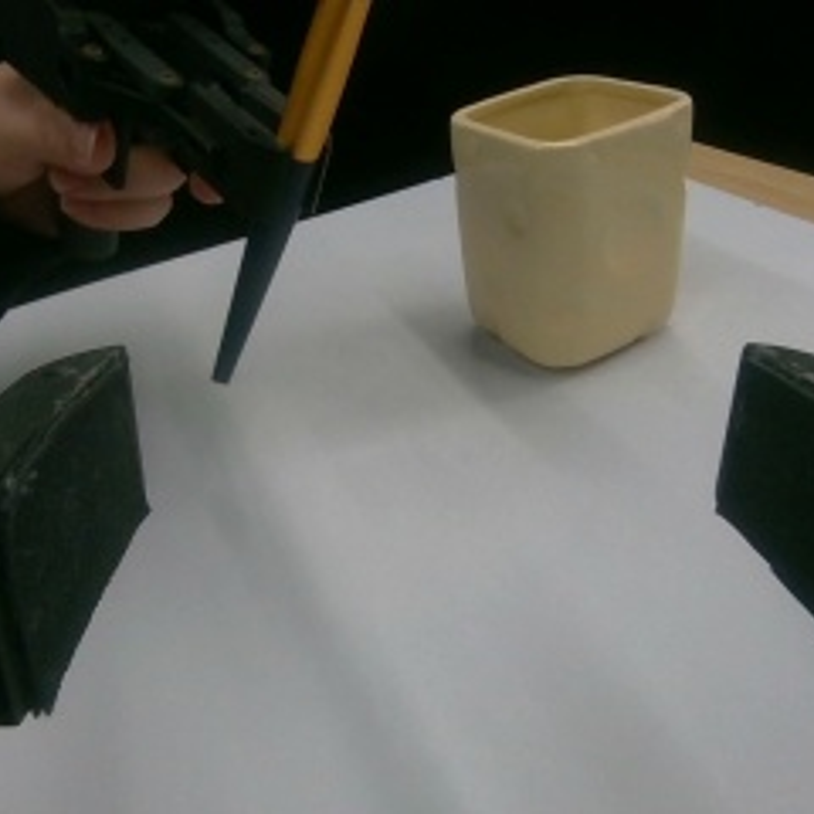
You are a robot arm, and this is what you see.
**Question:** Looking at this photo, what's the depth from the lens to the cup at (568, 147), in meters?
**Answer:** 0.282 meters.

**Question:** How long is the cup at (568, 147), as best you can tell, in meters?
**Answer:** 0.140 meters.

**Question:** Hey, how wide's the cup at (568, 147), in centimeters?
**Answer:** 9.9 centimeters.

